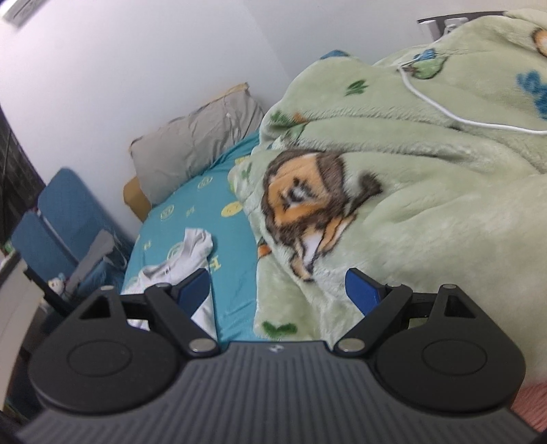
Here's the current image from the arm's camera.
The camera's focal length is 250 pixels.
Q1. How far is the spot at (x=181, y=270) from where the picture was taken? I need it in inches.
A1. Approx. 21.0 inches.

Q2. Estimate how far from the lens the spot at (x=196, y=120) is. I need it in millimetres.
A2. Approx. 1090 millimetres.

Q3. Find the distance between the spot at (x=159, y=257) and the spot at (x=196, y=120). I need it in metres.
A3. Approx. 0.686 metres.

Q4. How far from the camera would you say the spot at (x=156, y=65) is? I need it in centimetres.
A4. Approx. 106.0 centimetres.

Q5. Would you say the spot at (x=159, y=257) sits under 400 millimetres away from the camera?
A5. Nope.

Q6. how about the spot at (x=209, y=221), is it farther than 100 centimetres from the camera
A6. Nope.

